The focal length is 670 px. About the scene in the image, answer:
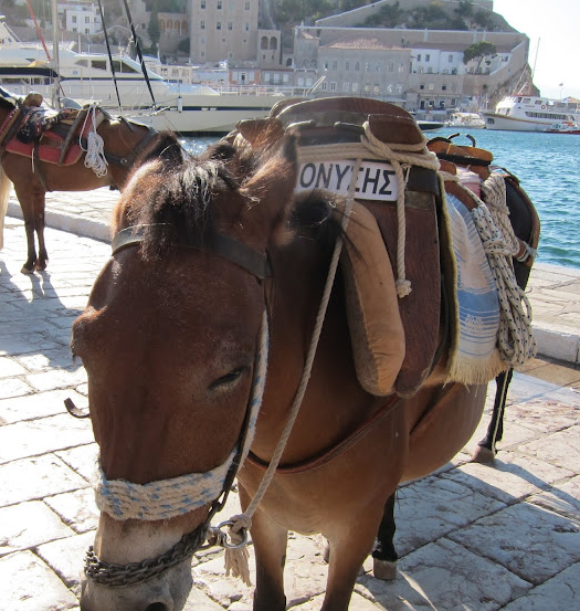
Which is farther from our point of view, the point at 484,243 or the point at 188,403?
the point at 484,243

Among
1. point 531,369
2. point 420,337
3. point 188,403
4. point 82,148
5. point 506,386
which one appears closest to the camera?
point 188,403

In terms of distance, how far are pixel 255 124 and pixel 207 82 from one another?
6673 centimetres

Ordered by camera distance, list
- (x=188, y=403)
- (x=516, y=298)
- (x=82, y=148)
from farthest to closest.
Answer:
1. (x=82, y=148)
2. (x=516, y=298)
3. (x=188, y=403)

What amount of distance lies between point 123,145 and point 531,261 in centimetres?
495

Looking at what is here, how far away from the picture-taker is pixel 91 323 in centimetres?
130

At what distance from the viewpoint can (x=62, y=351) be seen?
5438 mm

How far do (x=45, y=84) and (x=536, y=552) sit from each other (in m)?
34.5

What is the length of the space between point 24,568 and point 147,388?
79.0 inches

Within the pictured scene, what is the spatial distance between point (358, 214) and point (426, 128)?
218 ft

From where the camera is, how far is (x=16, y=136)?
24.2ft

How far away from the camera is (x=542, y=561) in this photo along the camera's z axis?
10.0ft

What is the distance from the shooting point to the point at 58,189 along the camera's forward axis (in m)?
7.50

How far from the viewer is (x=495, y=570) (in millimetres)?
2977

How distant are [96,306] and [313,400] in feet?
2.20

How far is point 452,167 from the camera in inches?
112

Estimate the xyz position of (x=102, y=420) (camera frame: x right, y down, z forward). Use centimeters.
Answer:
(-37, 23, 131)

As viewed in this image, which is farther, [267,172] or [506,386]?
[506,386]

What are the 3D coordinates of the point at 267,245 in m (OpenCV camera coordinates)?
(-0.05, -0.13, 1.49)

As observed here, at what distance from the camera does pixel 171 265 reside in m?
1.31

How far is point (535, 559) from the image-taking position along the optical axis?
10.1 ft

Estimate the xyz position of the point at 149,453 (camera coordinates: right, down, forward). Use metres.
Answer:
(-0.27, 0.28, 1.27)

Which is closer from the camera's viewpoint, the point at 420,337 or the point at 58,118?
the point at 420,337
